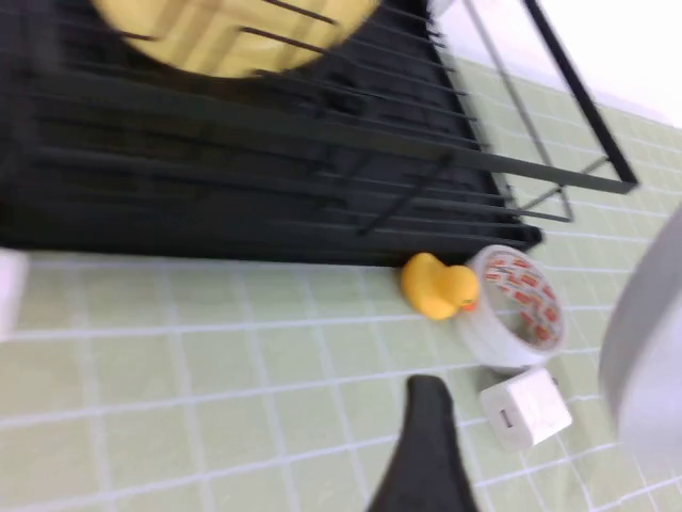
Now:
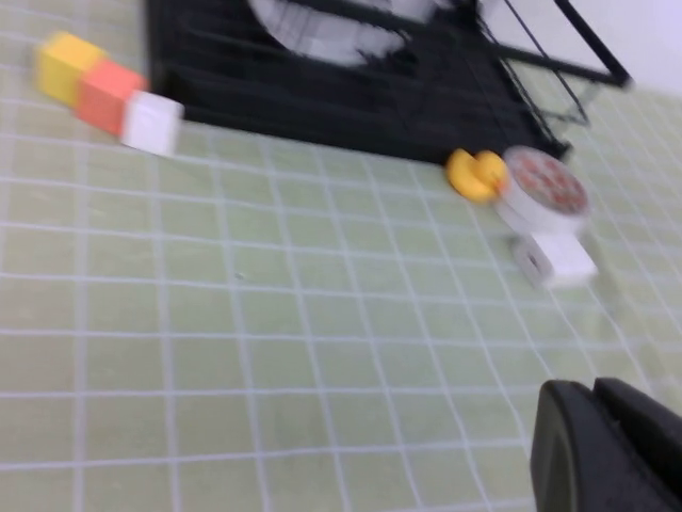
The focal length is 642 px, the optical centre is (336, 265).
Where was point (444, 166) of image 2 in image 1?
[400, 270]
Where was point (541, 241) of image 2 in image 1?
[516, 392]
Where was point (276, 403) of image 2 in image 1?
out of view
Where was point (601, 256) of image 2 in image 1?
[565, 376]
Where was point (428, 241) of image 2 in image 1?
[384, 404]
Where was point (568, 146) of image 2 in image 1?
[537, 228]
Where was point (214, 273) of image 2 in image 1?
out of view
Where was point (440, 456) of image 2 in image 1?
out of view
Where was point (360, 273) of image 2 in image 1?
[302, 494]
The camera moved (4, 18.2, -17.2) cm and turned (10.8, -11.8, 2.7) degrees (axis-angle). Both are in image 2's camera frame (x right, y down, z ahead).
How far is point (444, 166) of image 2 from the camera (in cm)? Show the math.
In image 1: (400, 270)
Lens distortion: small
Corrected for the turn = (400, 270) rotated by (-10.8, 11.8, -2.7) degrees = (545, 389)
Parallax in y = 389 - 166 = 223 px
Pixels from centre = 389 - 265 = 124 px
Depth = (focal length * move down - pixels from centre * move ahead) / parallax = (642 * 18.2 - 124 * (-17.2)) / 223 = (11684.4 - (-2132.8)) / 223 = 13817.2 / 223 = 62.0 cm
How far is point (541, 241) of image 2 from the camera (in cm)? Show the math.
In image 1: (516, 392)
Lens distortion: small
Corrected for the turn = (516, 392) rotated by (-10.8, 11.8, -2.7) degrees = (696, 529)
Parallax in y = 529 - 241 = 288 px
Pixels from centre = 529 - 265 = 264 px
Depth = (focal length * move down - pixels from centre * move ahead) / parallax = (642 * 18.2 - 264 * (-17.2)) / 288 = (11684.4 - (-4540.8)) / 288 = 16225.2 / 288 = 56.3 cm
